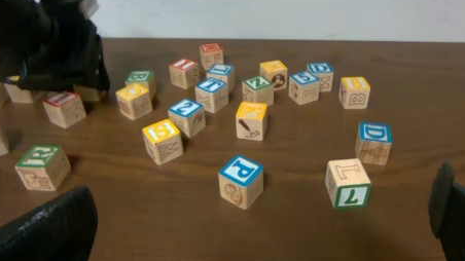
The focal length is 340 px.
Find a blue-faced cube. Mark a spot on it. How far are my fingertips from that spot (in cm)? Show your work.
Where the fingertips would meet: pixel (259, 217), depth: about 9.5 cm
Blue-faced cube: pixel (241, 174), depth: about 28.8 cm
Forward = object depth - fingertip depth = 28.8 - 9.5 = 19.3 cm
Right of the fingertips: about -1.6 cm
Down from the fingertips: about 3.3 cm
Straight-line distance = sqrt(forward^2 + right^2 + down^2) = sqrt(19.3^2 + (-1.6)^2 + 3.3^2) = 19.6 cm
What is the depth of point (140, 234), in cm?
27.2
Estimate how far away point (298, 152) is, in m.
0.355
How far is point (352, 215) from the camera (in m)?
0.287
